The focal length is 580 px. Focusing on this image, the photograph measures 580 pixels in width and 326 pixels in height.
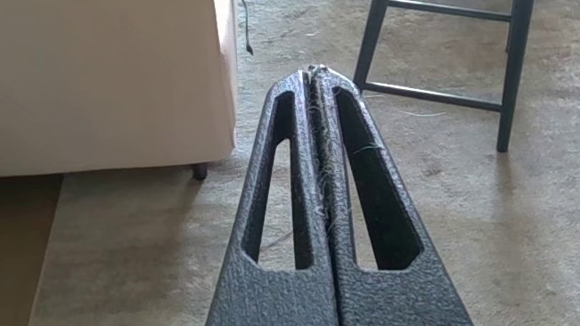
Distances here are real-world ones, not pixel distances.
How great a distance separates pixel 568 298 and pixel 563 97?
55.2 centimetres

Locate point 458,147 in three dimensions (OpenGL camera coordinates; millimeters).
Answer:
(402, 39, -1398)

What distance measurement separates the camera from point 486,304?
45.94 inches

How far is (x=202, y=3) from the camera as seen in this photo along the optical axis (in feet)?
2.945

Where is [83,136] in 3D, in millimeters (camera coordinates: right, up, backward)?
(-413, 52, -1123)

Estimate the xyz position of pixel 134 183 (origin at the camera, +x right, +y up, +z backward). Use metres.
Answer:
(-0.370, -0.049, -1.354)

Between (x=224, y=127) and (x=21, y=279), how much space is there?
21.73 inches

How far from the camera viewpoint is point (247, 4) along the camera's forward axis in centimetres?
174.5

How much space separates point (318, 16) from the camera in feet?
5.563

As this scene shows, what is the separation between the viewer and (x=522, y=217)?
1280 mm

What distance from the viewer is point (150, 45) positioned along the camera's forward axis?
951 millimetres

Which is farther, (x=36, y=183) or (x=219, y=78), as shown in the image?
(x=36, y=183)

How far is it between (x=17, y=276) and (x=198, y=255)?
393 mm

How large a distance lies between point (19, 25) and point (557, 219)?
1.138 m

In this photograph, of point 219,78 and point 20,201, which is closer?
point 219,78

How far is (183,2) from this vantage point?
88.7 centimetres

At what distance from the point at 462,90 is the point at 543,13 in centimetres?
42.0

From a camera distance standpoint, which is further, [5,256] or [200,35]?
[5,256]

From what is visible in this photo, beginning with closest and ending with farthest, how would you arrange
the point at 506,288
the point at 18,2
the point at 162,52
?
the point at 18,2, the point at 162,52, the point at 506,288

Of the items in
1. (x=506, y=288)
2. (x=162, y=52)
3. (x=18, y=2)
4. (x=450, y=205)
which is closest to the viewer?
(x=18, y=2)

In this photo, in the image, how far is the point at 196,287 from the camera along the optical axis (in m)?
1.200

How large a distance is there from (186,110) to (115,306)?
0.432 metres

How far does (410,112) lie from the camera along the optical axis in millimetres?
1470
